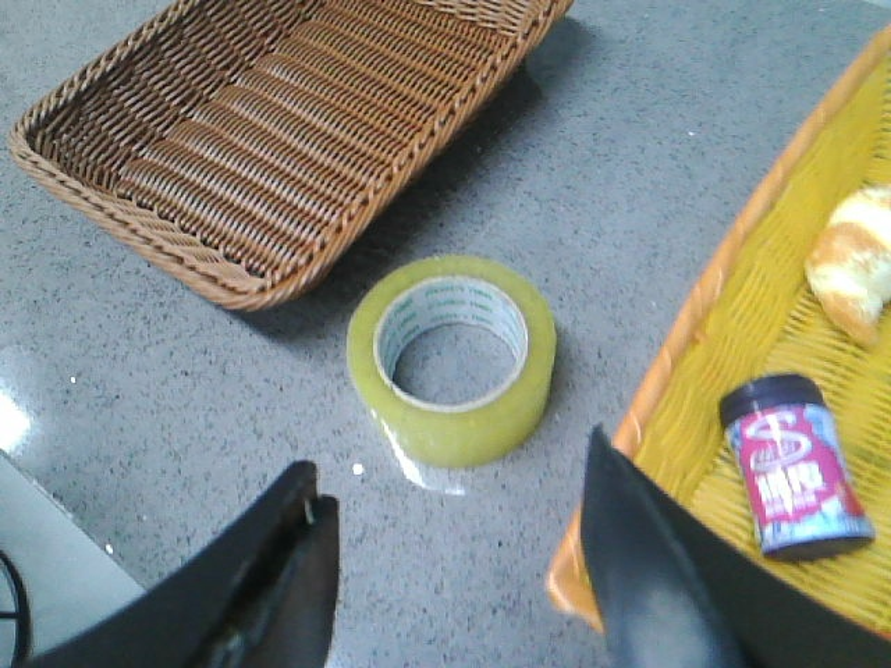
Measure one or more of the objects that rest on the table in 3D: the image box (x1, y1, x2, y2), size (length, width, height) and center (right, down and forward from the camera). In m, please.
1. clear yellow tape roll: [347, 256, 555, 468]; [0.108, 0.108, 0.048]; [0.005, 0.017, 0.380] m

